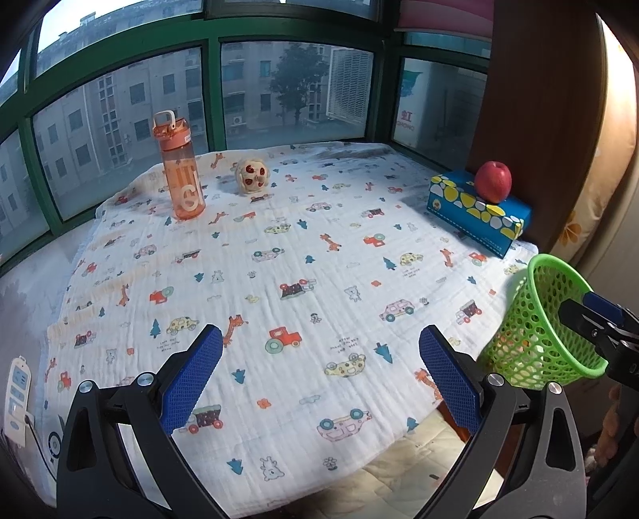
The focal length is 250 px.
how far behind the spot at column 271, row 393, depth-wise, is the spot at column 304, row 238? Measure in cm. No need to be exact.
20
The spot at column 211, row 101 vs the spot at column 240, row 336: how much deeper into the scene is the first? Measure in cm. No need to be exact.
25
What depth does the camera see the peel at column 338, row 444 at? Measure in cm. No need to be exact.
not in frame
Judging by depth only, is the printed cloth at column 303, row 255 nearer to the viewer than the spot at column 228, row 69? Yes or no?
yes
